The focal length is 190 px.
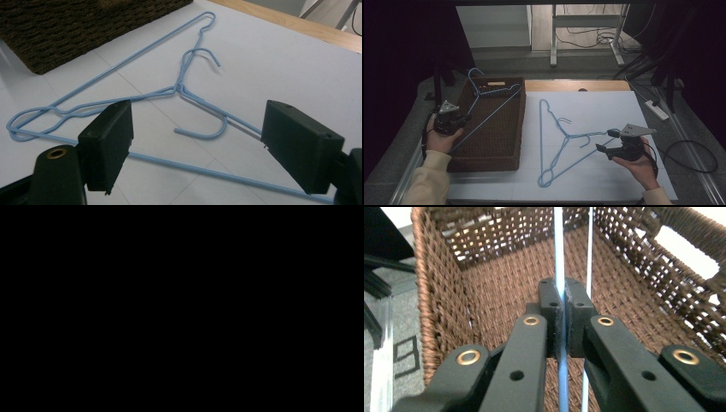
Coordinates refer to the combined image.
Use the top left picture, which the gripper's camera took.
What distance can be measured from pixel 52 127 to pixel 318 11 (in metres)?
2.168

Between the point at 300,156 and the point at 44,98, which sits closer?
the point at 300,156

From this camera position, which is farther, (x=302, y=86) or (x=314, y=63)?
(x=314, y=63)

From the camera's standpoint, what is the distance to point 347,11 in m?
1.272

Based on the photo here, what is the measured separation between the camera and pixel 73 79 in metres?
0.294

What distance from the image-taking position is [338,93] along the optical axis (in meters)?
0.247

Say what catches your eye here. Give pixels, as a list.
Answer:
- hangers (179, 87)

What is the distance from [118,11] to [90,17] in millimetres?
51

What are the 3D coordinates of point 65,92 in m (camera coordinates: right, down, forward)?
(-0.173, -0.014, 0.276)

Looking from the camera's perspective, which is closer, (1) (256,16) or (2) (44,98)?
(2) (44,98)

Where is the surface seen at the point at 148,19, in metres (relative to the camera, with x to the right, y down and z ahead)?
(-0.067, -0.175, 0.390)

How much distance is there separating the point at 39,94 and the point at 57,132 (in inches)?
3.47

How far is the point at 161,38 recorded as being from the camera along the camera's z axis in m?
0.347

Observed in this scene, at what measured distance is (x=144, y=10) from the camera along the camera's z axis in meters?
0.373

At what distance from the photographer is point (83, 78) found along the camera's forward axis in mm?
295

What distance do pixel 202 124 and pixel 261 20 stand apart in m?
0.283

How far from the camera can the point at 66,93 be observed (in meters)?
0.275

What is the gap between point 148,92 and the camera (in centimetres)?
26.7
